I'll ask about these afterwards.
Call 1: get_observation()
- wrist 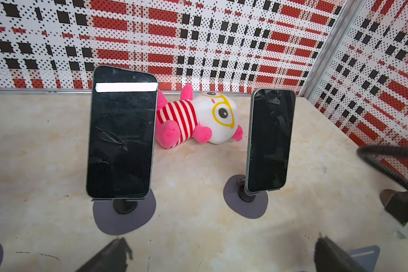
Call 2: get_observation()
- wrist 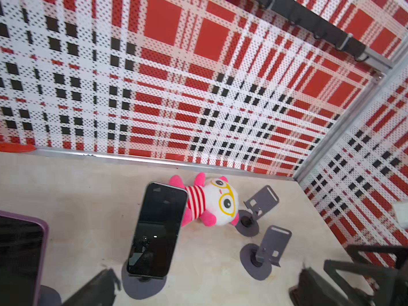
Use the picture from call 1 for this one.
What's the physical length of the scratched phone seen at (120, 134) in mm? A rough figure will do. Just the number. 146
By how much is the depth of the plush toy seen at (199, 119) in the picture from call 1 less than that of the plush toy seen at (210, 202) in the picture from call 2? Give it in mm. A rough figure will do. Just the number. 81
